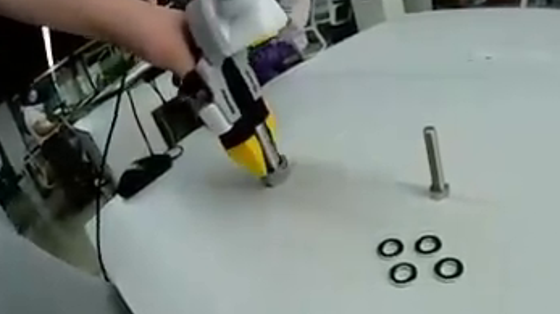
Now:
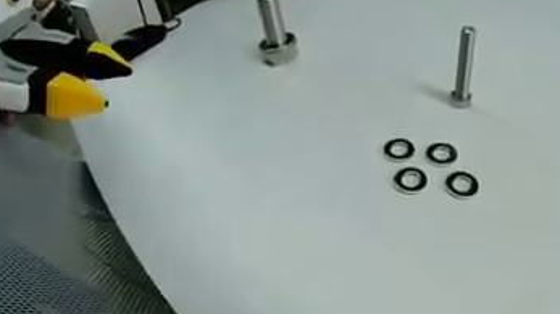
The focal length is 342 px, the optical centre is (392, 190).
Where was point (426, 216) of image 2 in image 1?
[419, 304]
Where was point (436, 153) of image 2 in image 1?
[423, 246]
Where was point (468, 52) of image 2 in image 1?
[435, 148]
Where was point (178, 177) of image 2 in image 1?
[199, 298]
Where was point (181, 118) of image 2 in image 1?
[195, 244]
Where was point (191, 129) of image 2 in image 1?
[205, 254]
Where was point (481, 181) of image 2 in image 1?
[466, 263]
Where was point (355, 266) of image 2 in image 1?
out of view
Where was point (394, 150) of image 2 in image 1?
[386, 250]
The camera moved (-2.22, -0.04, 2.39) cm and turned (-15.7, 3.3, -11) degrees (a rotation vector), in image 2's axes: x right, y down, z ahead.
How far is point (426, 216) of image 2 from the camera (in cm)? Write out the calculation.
Same point in image 1: (419, 304)
Lens distortion: small
With the camera's turn undone = (419, 304) rotated by (15.7, -3.3, 11) degrees = (386, 208)
Shift in x = 386 - 426 = -40 px
Pixels from centre = 386 - 392 = -6 px
Depth = (focal length * move right - pixels from centre * move ahead) / shift = (342 * (-2.22) - (-6) * 2.39) / (-40) = (-759.24 - (-14.34)) / (-40) = -744.9 / (-40) = 18.6 cm
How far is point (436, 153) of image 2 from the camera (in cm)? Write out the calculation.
Same point in image 1: (423, 246)
Lens distortion: small
With the camera's turn undone = (423, 246) rotated by (15.7, -3.3, 11) degrees = (401, 155)
Shift in x = 401 - 436 = -35 px
Pixels from centre = 401 - 392 = 9 px
Depth = (focal length * move right - pixels from centre * move ahead) / shift = (342 * (-2.22) - 9 * 2.39) / (-35) = (-759.24 - 21.51) / (-35) = -780.75 / (-35) = 22.3 cm
